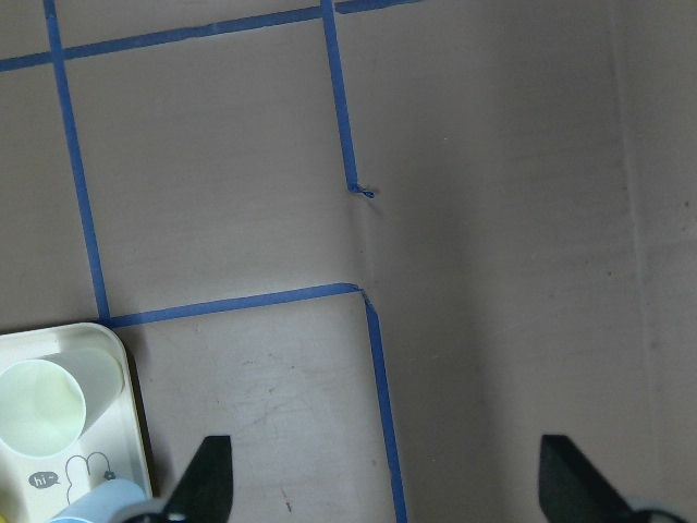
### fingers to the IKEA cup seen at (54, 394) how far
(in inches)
16.7in.

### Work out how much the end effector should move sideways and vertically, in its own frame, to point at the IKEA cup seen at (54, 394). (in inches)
11.4in to the left, 3.9in down.

